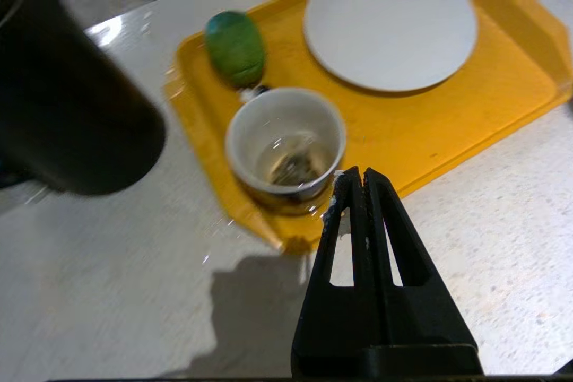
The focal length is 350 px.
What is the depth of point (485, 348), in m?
0.306
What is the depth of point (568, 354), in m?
0.304
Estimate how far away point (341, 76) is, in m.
0.402
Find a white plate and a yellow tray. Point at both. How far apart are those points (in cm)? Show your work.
White plate: at (391, 44), depth ≈ 42.6 cm
Yellow tray: at (420, 130), depth ≈ 38.3 cm
Gap in the image plane ≈ 11.7 cm
Depth gap = 42.6 - 38.3 = 4.3 cm
Straight-line distance = √(gap in the image plane² + depth gap²) = √(11.7² + 4.3²) = 12.5 cm
